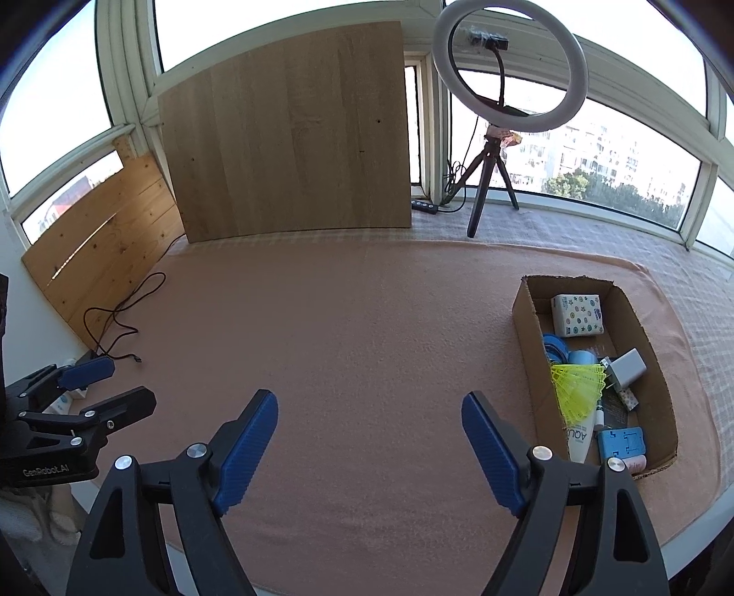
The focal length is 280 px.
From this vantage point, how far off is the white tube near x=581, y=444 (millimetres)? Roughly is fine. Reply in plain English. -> Depth: 195 millimeters.
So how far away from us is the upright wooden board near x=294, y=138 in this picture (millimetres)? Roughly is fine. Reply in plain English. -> I'd say 436 millimeters.
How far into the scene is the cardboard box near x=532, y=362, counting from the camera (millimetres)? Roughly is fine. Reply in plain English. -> Roughly 272 millimeters.
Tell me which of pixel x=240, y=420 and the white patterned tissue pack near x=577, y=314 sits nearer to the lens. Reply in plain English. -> Pixel x=240, y=420 is the nearer one.
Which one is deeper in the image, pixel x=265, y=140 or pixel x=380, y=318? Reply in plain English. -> Pixel x=265, y=140 is the more distant one.
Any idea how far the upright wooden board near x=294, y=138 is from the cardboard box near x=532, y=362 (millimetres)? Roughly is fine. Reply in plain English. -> Looks like 525 millimeters.
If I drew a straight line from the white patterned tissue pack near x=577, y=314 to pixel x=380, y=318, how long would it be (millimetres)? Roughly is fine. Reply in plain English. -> It's about 264 millimeters.
